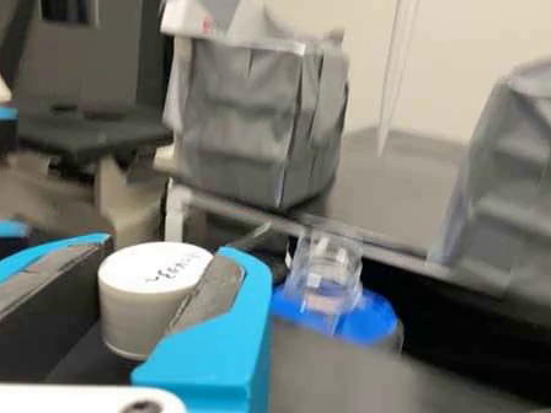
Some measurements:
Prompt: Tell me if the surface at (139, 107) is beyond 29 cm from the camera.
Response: yes

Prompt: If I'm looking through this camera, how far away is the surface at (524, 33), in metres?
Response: Roughly 0.747 m.

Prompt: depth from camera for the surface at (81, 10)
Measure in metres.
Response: 0.460 m from the camera.

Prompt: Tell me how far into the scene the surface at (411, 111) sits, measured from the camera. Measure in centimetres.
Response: Looks like 85.2 cm.

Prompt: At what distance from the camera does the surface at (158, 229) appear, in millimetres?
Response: 474 mm from the camera.

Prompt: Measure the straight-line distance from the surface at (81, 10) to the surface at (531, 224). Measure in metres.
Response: 0.386 m or so.

